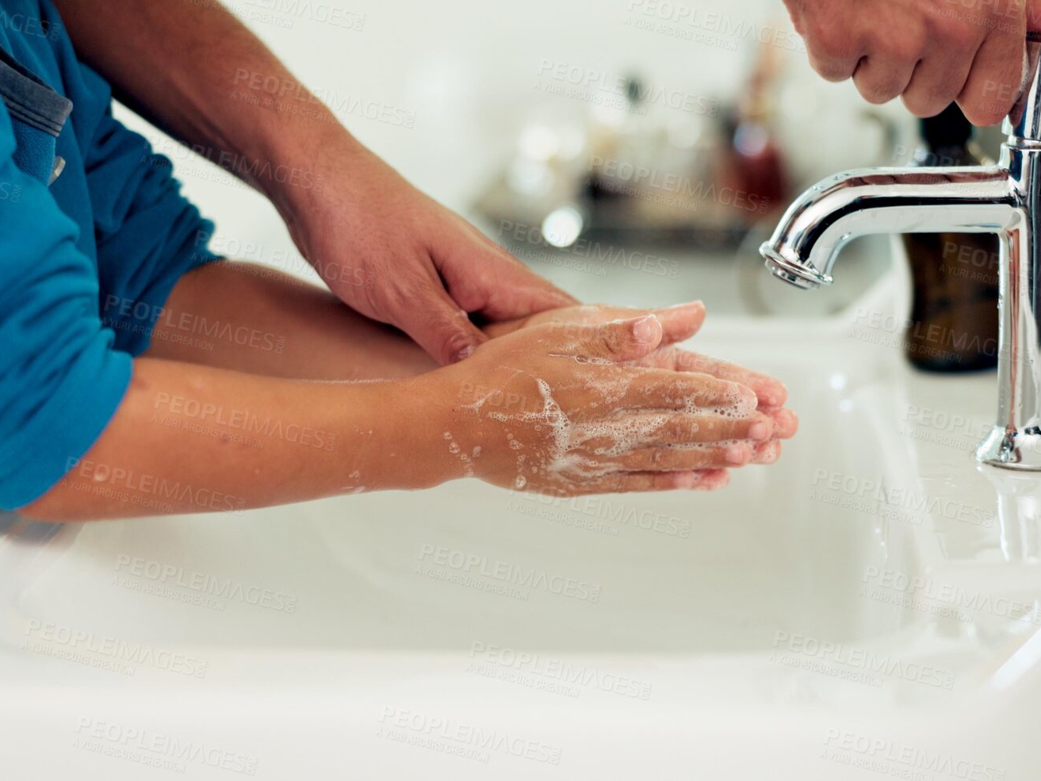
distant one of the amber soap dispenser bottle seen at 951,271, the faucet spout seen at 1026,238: amber soap dispenser bottle
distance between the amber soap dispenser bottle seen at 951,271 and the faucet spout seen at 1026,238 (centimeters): 17.8
